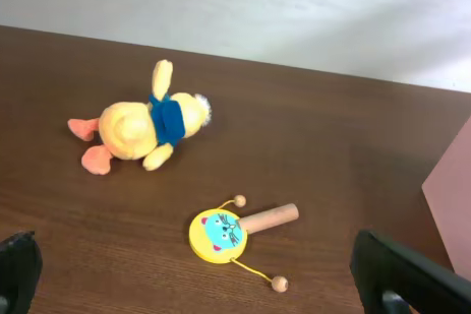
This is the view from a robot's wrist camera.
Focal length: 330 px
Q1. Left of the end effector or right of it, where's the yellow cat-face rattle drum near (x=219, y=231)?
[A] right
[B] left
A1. [A] right

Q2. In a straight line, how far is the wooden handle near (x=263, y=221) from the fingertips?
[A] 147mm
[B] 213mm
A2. [B] 213mm

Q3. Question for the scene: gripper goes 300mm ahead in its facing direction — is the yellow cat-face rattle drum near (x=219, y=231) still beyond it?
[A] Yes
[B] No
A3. [B] No

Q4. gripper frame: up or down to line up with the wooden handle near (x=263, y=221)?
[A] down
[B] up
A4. [A] down

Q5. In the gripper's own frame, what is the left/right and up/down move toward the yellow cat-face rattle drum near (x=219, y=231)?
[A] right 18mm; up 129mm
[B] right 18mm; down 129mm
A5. [B] right 18mm; down 129mm

